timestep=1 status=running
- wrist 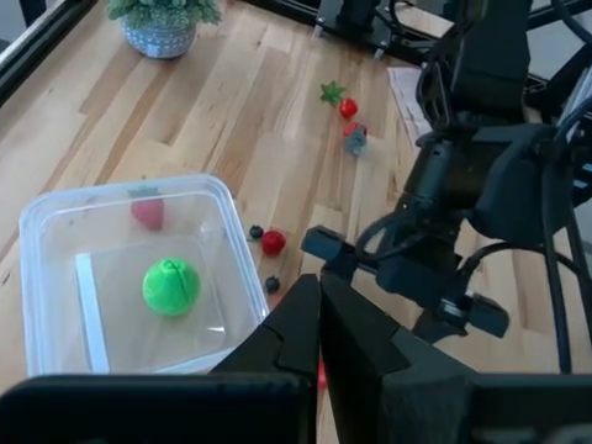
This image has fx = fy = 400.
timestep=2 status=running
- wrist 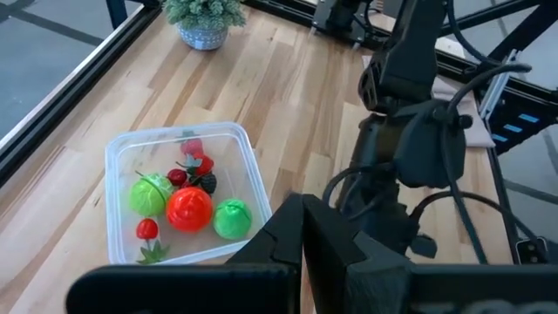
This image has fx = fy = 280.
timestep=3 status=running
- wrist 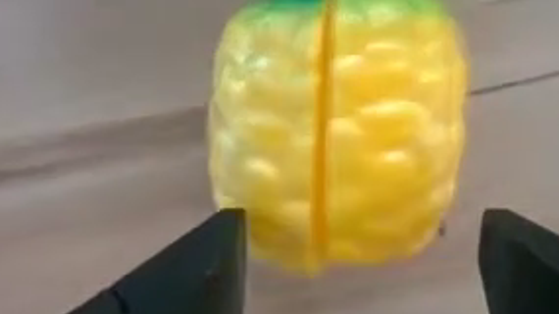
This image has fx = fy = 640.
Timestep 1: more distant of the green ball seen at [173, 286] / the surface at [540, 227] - the green ball seen at [173, 286]
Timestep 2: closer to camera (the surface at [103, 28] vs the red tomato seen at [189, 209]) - the red tomato seen at [189, 209]
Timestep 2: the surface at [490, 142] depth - 23 inches
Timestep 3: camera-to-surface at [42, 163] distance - 6 inches
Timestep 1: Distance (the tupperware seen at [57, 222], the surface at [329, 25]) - 20 inches
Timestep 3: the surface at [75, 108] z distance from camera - 5 inches
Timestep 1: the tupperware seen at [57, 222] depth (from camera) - 15 inches
